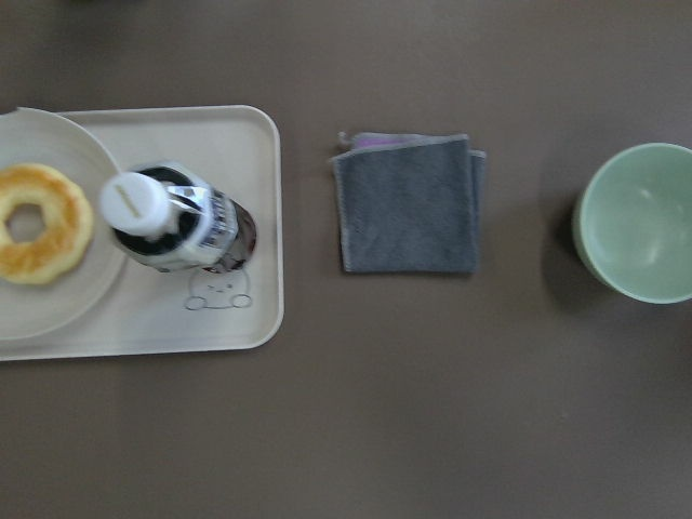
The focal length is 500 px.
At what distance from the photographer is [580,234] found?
422mm

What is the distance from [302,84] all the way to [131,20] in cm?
17.2

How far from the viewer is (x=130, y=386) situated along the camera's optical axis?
45.2 cm

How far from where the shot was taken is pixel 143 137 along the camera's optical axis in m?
0.462

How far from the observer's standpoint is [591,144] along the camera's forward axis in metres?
0.476

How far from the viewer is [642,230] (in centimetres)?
46.4

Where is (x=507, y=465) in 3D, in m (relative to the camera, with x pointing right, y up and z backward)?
(0.147, -0.190, -0.457)

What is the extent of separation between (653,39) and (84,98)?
546 millimetres

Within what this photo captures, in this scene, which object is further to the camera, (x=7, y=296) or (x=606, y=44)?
(x=606, y=44)

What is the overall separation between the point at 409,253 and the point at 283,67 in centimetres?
21.2

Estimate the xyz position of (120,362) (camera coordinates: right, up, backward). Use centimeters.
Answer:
(-20.6, -9.5, -45.3)

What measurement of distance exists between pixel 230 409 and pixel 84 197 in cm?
22.8

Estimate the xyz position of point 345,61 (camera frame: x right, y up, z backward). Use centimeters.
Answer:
(-0.2, 18.7, -47.4)

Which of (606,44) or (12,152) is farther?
(606,44)

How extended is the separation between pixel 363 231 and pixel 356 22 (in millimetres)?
202

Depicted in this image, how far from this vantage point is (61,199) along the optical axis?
42.6 cm

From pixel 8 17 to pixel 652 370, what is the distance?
0.690 m

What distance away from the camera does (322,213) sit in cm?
46.6

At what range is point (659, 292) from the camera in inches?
17.01

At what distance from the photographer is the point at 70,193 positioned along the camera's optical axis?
16.89 inches

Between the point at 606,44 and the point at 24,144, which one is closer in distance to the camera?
the point at 24,144
